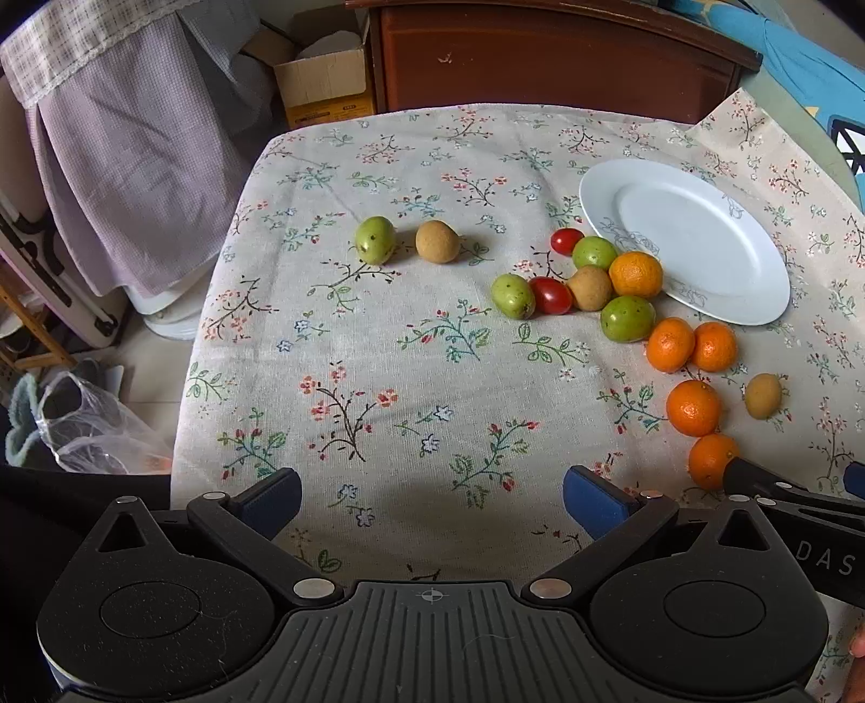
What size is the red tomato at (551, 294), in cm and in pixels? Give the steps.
Real span ≈ 2.4 cm
Opposite edges: (546, 276), (557, 314)
Span in pixels = sqrt((557 - 546)^2 + (314 - 276)^2) = 40 px
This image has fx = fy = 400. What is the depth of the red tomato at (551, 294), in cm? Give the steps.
Distance = focal length * real span / span in pixels = 400 * 2.4 / 40 = 24.0 cm
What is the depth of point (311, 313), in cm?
24.4
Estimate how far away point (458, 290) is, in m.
0.252
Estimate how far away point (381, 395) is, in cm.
21.3
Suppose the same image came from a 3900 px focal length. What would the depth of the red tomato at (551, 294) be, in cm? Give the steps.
Distance = focal length * real span / span in pixels = 3900 * 2.4 / 40 = 234.0 cm
